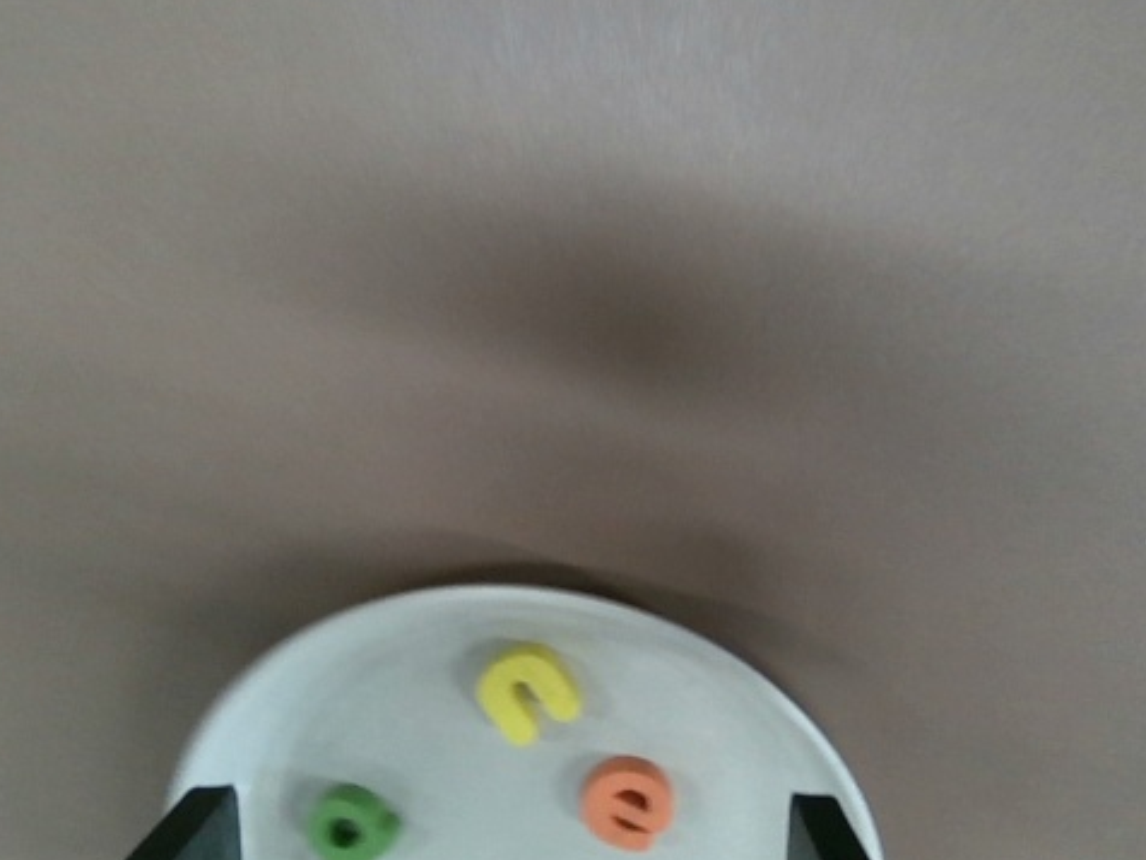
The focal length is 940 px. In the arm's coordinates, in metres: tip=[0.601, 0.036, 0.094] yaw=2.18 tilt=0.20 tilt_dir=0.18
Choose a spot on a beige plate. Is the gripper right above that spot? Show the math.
Beige plate: at (747, 723)
Going straight down, the gripper lands at: (565, 608)
Offset right in the picture ≈ 0.049 m
Offset up in the picture ≈ -0.034 m
Picture right, in the arm's axes = (cos(yaw), sin(yaw)) = (cos(2.18), sin(2.18)) = (-0.572, 0.820)
Picture up, in the arm's axes = (-sin(yaw), cos(yaw)) = (-0.820, -0.572)
Move = offset right × picture right + offset up × picture up = 0.049 × (-0.572, 0.820) + (-0.034) × (-0.820, -0.572) = (0.000, 0.060) m
New position = tip + move = (0.601, 0.036) + (0.000, 0.060) = (0.601, 0.096) m
Length of the move = √(0.000² + 0.060²) = 0.060 m
Lined up (within 0.02 m)? 0.060 ≥ 0.02, so no
